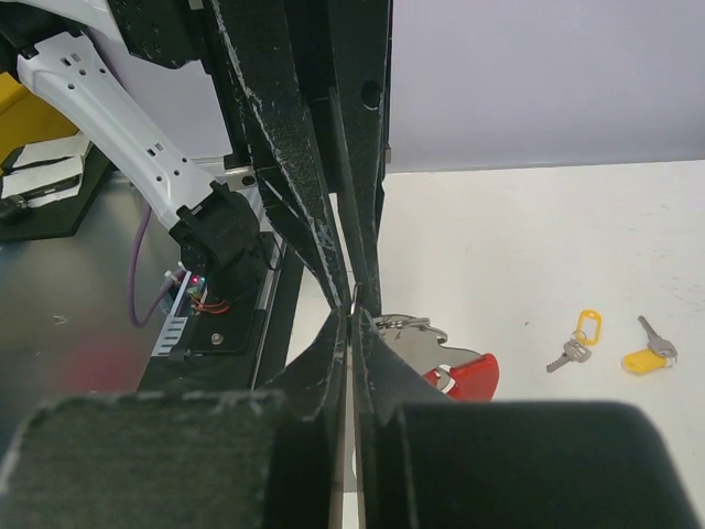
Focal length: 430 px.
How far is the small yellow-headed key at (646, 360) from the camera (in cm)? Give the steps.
Real span ≈ 4.0 cm
Edge pixels: (624, 368), (660, 356)
Span in pixels = sqrt((660 - 624)^2 + (368 - 356)^2) = 38 px
Distance from the camera = focal length * real span / span in pixels = 430 * 4.0 / 38 = 45.3 cm
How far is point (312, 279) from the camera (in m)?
0.565
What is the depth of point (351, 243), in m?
0.158
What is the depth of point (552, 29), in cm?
58.5
